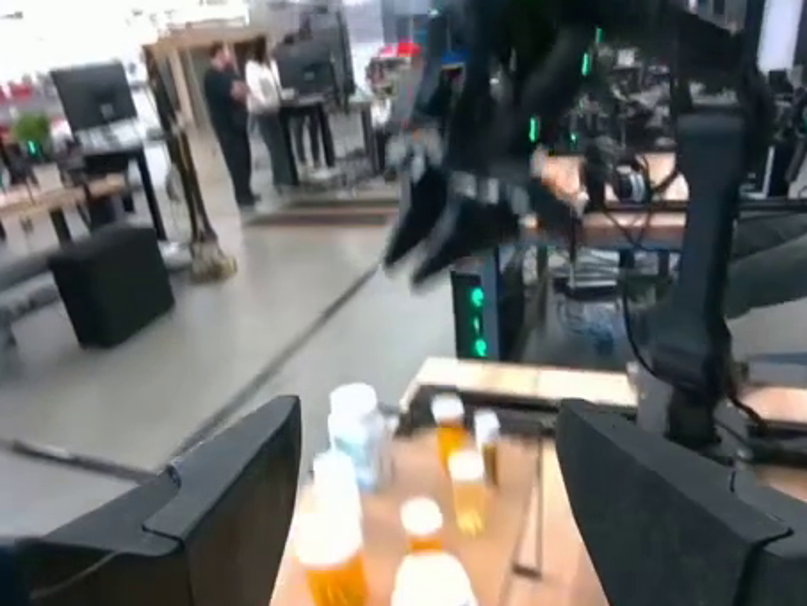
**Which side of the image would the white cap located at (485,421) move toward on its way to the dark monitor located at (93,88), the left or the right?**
Left

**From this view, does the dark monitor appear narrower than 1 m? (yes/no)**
Yes

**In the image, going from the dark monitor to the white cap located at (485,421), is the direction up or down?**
Down

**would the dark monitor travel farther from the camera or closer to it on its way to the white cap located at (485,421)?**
Closer

